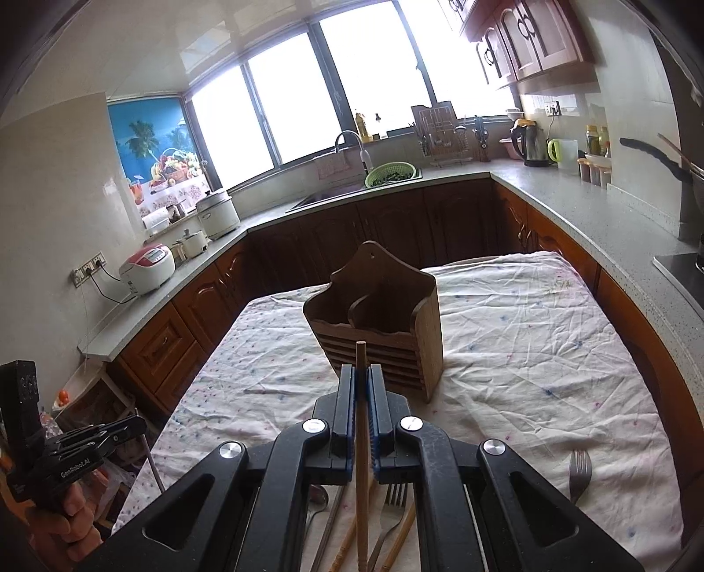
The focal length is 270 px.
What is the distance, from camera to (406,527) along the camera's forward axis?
19.2 cm

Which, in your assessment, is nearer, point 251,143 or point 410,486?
point 410,486

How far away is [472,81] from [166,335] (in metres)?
2.438

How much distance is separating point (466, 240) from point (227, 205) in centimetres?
153.2

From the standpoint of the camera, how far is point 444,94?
1.470 meters

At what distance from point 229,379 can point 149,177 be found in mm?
1978

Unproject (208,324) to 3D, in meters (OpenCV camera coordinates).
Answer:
(-0.752, 0.113, 1.216)

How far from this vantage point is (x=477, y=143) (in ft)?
4.369

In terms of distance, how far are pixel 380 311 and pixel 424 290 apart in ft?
0.189

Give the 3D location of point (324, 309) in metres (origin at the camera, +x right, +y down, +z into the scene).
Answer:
(-0.043, 0.010, 0.345)

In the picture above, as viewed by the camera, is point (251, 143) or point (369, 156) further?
point (251, 143)

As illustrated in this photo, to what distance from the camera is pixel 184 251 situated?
136.9 cm

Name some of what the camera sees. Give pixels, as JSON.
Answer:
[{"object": "caddy", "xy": [387, 326]}, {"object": "wooden chopstick", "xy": [361, 475]}]

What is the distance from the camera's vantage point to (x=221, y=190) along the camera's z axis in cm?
159.5

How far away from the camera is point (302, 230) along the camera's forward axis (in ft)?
4.908

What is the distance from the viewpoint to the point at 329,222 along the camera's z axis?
1.443 m

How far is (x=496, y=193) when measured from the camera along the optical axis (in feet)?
3.581

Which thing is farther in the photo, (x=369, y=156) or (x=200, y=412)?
(x=369, y=156)
